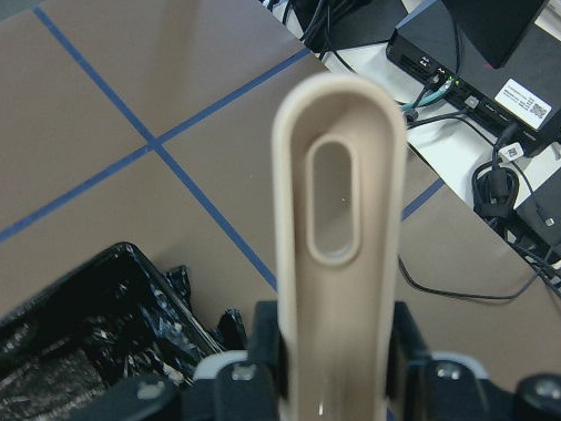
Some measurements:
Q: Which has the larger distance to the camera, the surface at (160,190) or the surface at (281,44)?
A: the surface at (281,44)
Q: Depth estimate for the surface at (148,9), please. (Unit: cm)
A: 69.4 cm
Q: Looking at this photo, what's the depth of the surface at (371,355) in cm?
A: 14.9 cm
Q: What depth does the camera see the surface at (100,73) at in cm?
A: 63.5 cm
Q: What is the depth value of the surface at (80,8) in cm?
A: 68.0 cm
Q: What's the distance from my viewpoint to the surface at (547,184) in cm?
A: 69.3 cm
